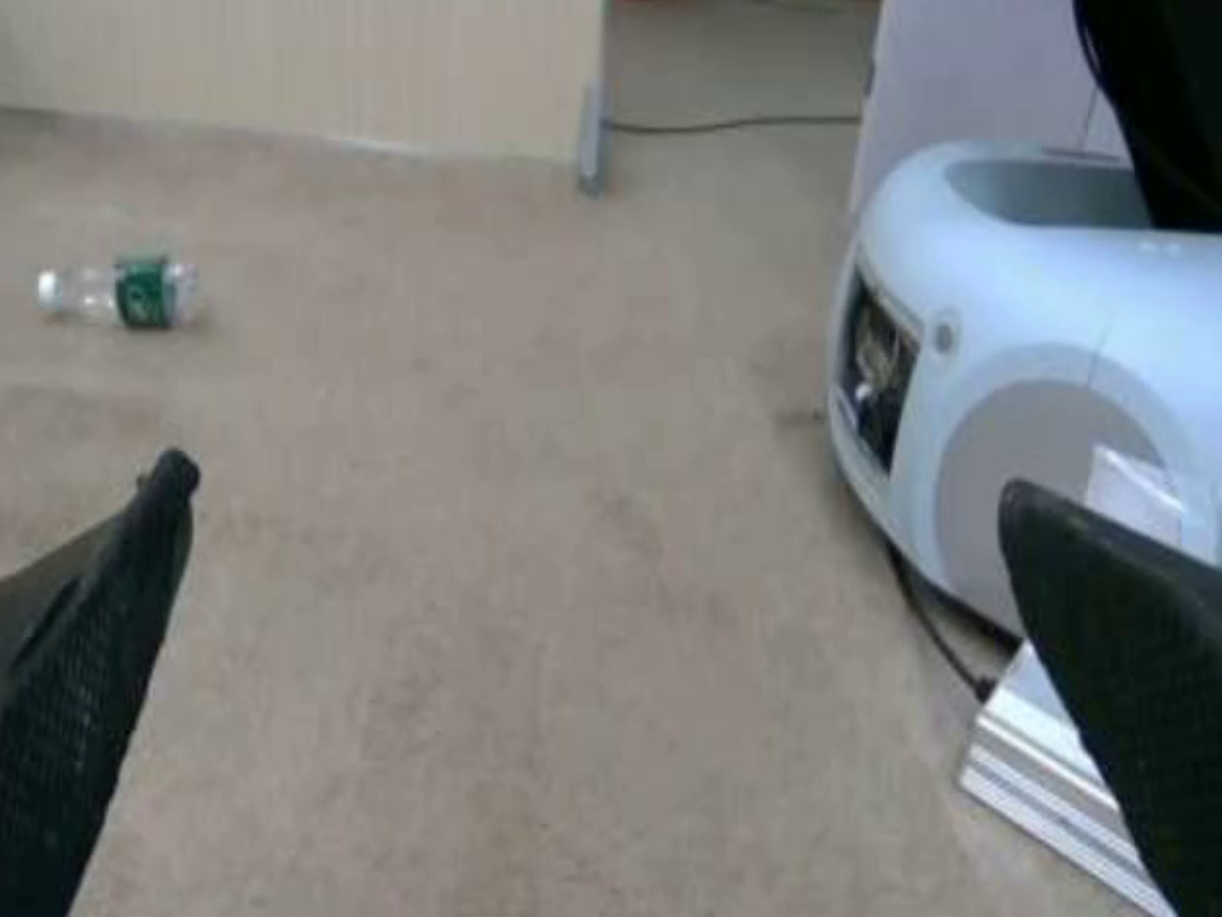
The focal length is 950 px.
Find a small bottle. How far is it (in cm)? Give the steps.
Pixel: (142, 292)
Edge pixels: (37, 293), (195, 293)
Span in the image = 195 - 37 = 158 px
Actual span ≈ 16.8 cm
Depth = focal length * actual span / span in the image = 950 * 16.8 / 158 = 101.0 cm
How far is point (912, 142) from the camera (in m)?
1.54
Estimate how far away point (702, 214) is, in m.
1.52
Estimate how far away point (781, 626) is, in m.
0.73
